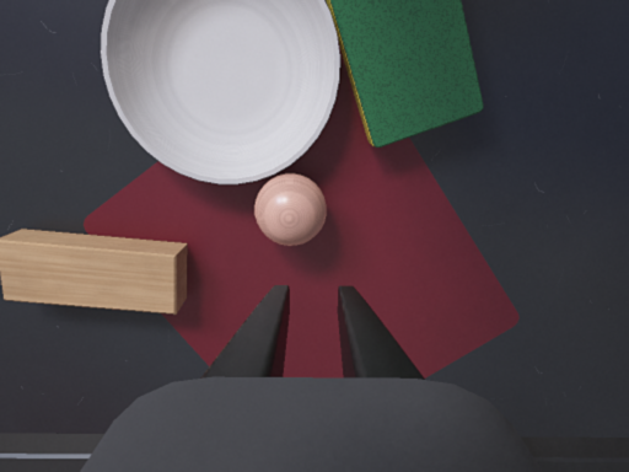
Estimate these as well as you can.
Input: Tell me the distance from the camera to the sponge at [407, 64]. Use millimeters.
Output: 239 millimetres
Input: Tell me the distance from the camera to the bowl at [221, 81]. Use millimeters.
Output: 259 millimetres
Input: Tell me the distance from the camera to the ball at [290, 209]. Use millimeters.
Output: 241 millimetres
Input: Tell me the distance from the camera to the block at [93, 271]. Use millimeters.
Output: 270 millimetres
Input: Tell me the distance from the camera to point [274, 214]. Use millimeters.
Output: 243 millimetres
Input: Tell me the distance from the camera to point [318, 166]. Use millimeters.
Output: 280 millimetres
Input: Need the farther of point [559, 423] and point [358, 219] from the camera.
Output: point [559, 423]
